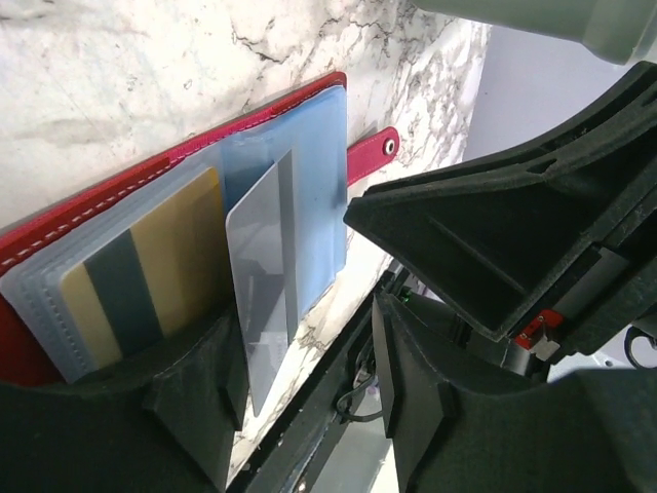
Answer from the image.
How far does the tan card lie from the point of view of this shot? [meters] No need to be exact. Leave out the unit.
0.09

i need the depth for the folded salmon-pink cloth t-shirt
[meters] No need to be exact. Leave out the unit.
not found

